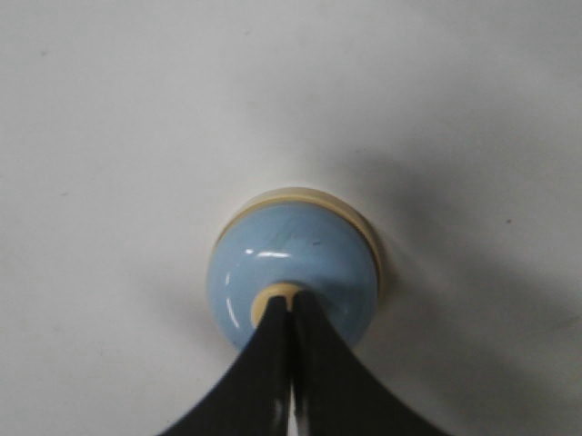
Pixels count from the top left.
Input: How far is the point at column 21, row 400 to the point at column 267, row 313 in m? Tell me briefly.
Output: roughly 0.160m
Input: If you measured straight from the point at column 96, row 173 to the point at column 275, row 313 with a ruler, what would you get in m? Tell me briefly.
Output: My estimate is 0.109m.
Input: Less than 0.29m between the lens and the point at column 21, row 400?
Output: yes
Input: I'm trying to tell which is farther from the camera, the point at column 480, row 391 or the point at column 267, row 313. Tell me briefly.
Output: It's the point at column 480, row 391.
